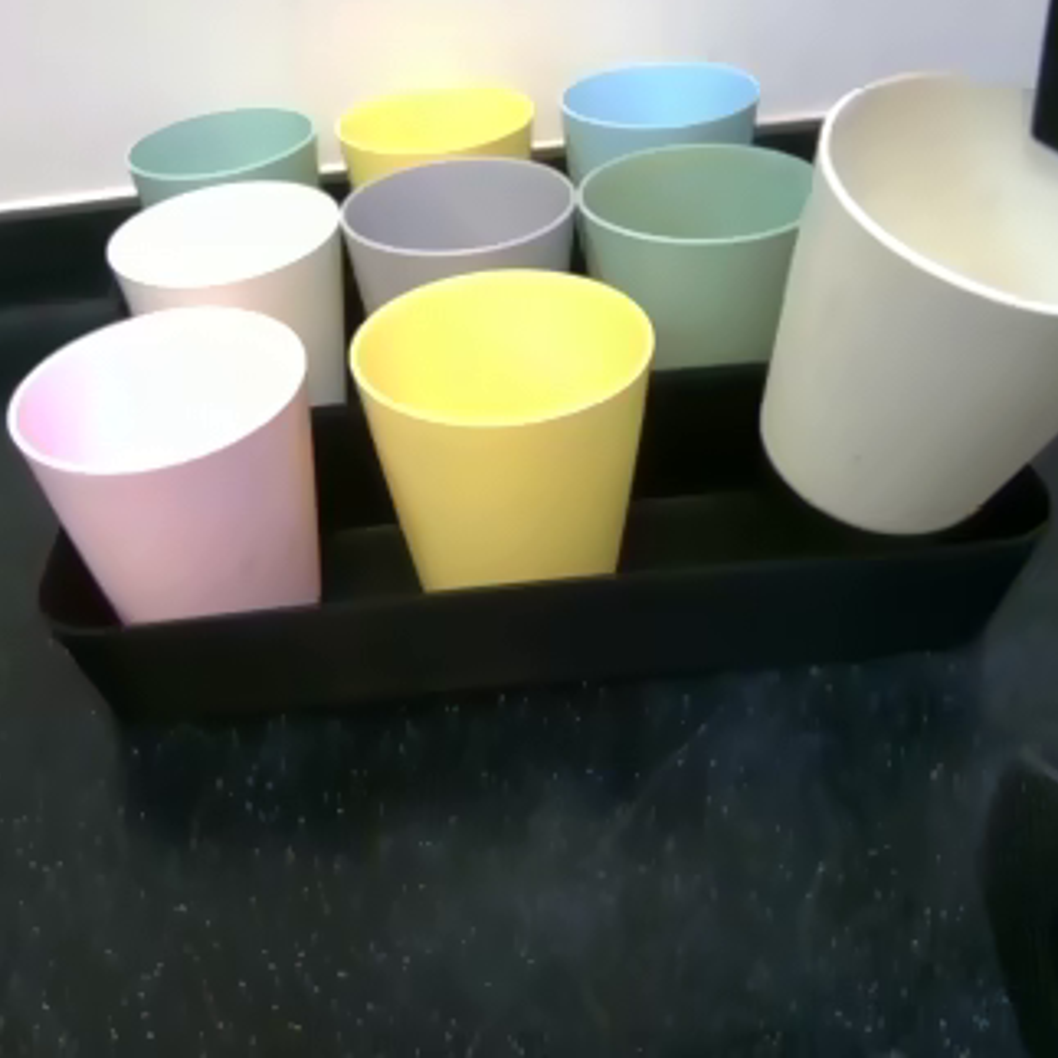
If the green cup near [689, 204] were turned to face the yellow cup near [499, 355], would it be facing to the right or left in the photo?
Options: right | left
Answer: left
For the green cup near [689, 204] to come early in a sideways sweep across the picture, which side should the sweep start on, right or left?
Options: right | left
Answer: right
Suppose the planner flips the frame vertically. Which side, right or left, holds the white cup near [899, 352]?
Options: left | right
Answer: right
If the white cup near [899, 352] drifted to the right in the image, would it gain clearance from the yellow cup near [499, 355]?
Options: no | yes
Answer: yes
